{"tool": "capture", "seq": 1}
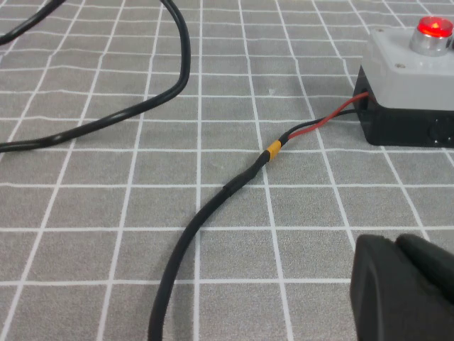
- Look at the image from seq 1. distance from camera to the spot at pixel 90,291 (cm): 25
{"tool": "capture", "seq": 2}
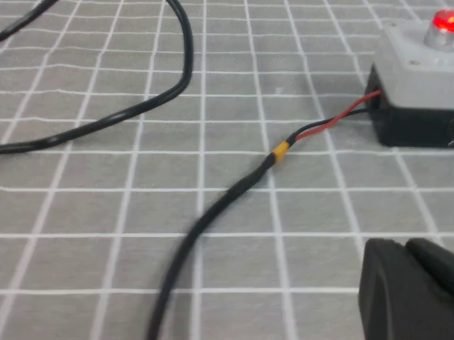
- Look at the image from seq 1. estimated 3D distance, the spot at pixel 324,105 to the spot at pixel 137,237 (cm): 21
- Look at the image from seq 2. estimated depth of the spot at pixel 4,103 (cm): 39
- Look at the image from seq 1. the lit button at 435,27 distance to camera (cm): 31
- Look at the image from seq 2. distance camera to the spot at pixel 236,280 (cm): 26
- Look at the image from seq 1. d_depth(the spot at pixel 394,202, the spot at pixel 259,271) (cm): 4
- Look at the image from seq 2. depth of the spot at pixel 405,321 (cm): 8
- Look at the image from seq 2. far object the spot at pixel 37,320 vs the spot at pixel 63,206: spot at pixel 63,206
